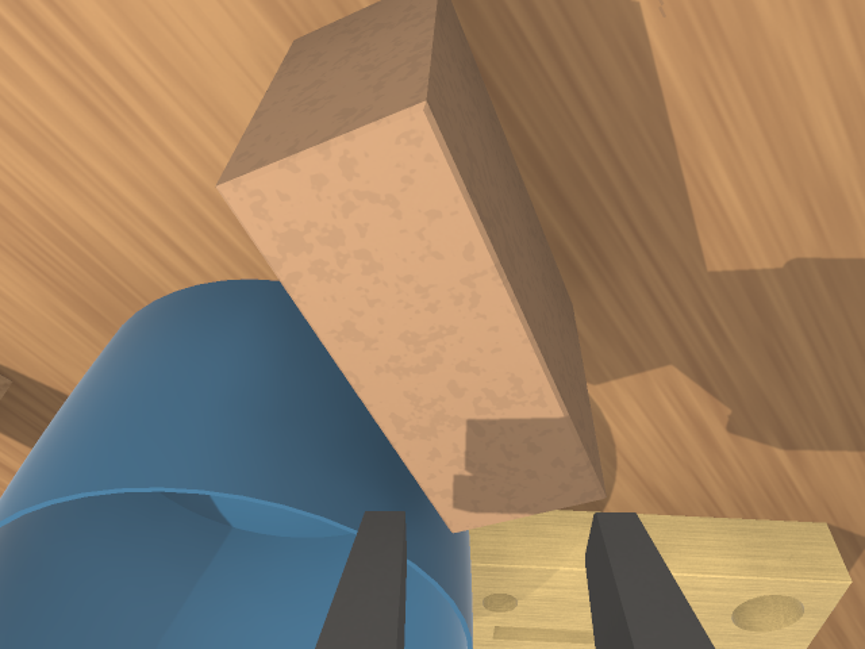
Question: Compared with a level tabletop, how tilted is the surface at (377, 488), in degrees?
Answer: Around 89°

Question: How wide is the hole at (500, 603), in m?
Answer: Around 0.012 meters

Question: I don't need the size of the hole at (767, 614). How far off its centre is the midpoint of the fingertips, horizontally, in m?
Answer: Around 0.170 meters

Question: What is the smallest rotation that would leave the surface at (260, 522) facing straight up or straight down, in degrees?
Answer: Around 0°

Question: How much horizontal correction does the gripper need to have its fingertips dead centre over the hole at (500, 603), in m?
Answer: Around 0.135 meters

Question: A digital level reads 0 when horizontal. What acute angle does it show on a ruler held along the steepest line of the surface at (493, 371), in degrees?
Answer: Around 0°

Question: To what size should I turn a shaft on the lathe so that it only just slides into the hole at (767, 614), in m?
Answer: Around 0.024 meters

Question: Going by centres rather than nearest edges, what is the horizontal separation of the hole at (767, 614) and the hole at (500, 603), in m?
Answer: Around 0.092 meters

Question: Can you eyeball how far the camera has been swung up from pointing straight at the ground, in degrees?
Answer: Around 39°

